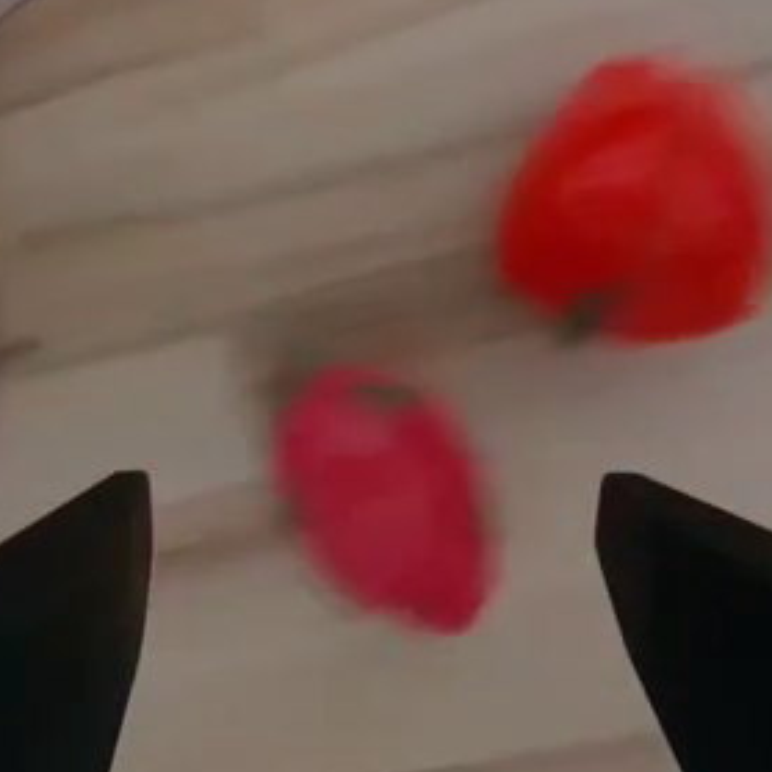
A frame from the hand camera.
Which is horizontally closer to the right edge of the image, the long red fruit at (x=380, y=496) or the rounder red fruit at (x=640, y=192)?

the rounder red fruit

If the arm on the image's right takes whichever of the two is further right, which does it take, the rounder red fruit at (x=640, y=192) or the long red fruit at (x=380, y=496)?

the rounder red fruit

